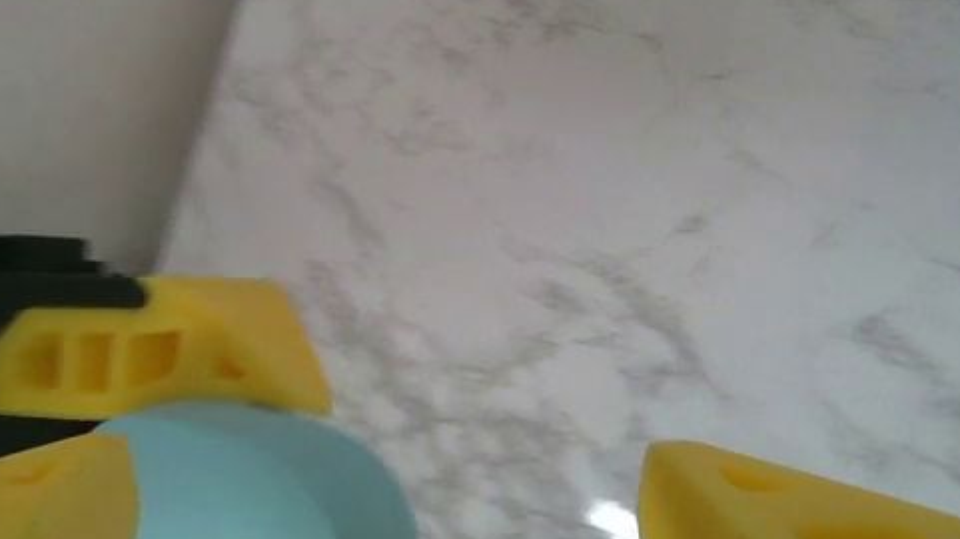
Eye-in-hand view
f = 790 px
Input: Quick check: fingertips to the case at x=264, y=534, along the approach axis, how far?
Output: 0.8 cm.
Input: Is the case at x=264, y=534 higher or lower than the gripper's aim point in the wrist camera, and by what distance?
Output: 2.1 cm down.
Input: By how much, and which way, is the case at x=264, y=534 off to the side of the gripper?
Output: 1.7 cm left.
